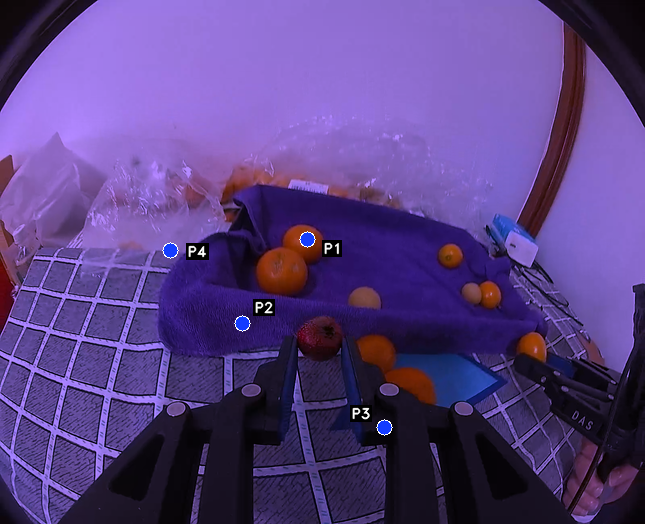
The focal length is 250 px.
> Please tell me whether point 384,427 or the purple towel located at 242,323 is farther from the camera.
The purple towel located at 242,323.
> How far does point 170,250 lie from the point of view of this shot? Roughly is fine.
21 cm.
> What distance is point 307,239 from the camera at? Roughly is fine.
23 cm.
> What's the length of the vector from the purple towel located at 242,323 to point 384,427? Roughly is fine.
11 cm.
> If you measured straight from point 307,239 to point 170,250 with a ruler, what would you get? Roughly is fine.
13 cm.
